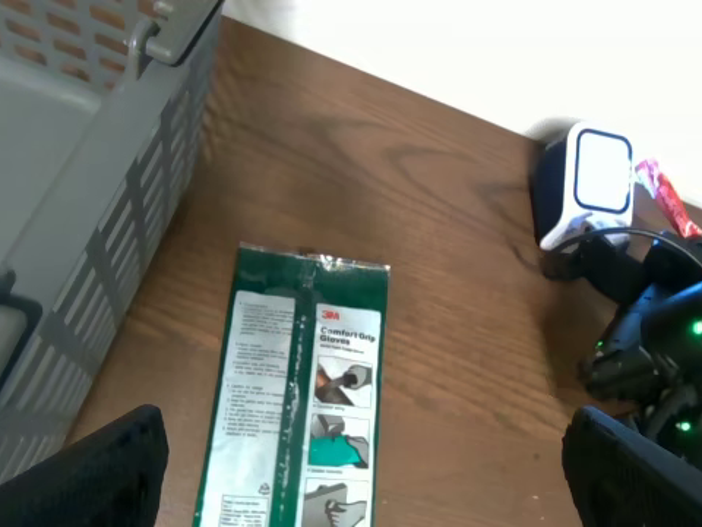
(1) Along the viewing direction, how far away is the spot at pixel x=284, y=230 in centimeters? Roughly is fine.
Solution: 45
(2) Compare the depth of the spot at pixel x=699, y=356 and the spot at pixel x=139, y=152. Which is farther?
Solution: spot at pixel x=699, y=356
(3) Can you tell if the spot at pixel x=470, y=299 is closer to the camera than the spot at pixel x=187, y=135? Reply YES or NO.
Solution: NO
(4) At what distance from the camera does the spot at pixel x=117, y=65 appear in centimeters? Roughly is fine.
Solution: 39
(5) dist the spot at pixel x=117, y=65 to the spot at pixel x=206, y=423 in centimeters? Roughly is fine.
Solution: 30
(6) Please tell me the depth of the spot at pixel x=206, y=423 as seen from the camera. Answer in centimeters. Roughly is fine.
Solution: 38
